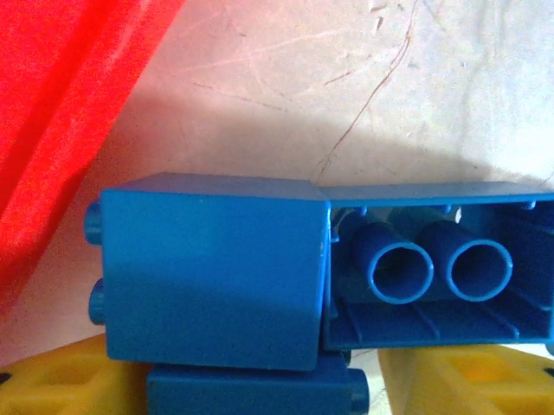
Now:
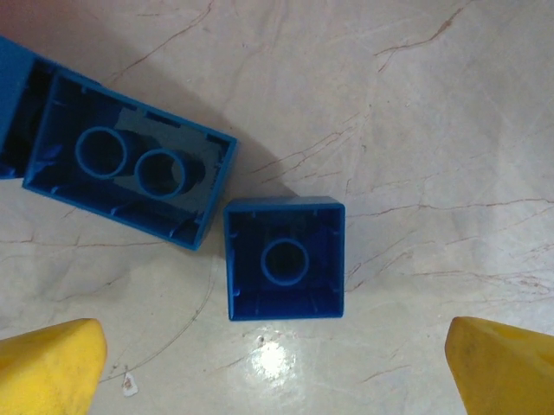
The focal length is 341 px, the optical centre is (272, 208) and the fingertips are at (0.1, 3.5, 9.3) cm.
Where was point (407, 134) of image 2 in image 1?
out of view
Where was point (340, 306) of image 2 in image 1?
out of view
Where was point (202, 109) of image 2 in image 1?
[434, 160]
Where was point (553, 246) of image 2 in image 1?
out of view
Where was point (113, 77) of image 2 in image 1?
[320, 167]
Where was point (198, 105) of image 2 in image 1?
[429, 158]
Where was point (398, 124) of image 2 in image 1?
out of view
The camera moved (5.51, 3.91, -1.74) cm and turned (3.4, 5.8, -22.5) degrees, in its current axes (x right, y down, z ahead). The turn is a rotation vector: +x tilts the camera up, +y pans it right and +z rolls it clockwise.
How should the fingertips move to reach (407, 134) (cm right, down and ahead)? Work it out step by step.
Match in image 1: out of view, so can't triangulate
Estimated depth ≈ 10.9 cm
Right of the camera = (x − centre x) × depth / focal length = (407 − 272) × 10.9 / 341 = 4.3 cm
Down from the camera = (y − centre y) × depth / focal length = (134 − 208) × 10.9 / 341 = -2.4 cm
From the fingertips = (right, down, depth) − fingertips = (4.3, -2.4, 10.9) − (0.1, 3.5, 9.3) = (4.2, -5.9, 1.6) cm
Would the fingertips close on that exact spot? no
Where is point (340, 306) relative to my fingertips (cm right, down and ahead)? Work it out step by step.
Match in image 1: out of view, so can't triangulate
Estimated depth ≈ 9.7 cm
Right of the camera = (x − centre x) × depth / focal length = (340 − 272) × 9.7 / 341 = 1.9 cm
Down from the camera = (y − centre y) × depth / focal length = (306 − 208) × 9.7 / 341 = 2.8 cm
From the fingertips = (right, down, depth) − fingertips = (1.9, 2.8, 9.7) − (0.1, 3.5, 9.3) = (1.8, -0.7, 0.4) cm
Would the fingertips close on that exact spot? maybe
